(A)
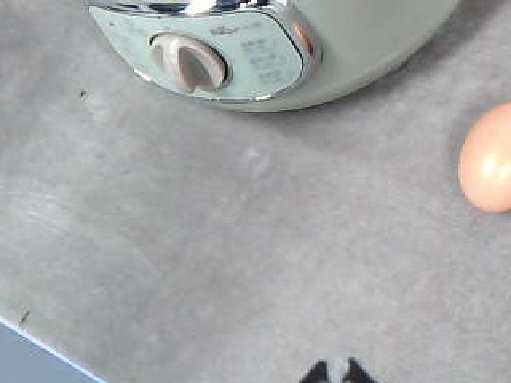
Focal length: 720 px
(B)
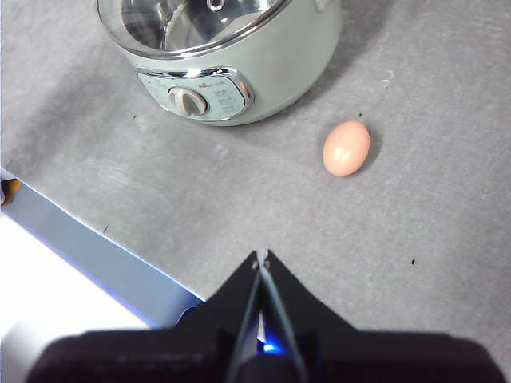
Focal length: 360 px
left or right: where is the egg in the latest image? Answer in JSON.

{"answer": "right"}

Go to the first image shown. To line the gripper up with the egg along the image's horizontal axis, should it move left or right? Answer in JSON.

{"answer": "right"}

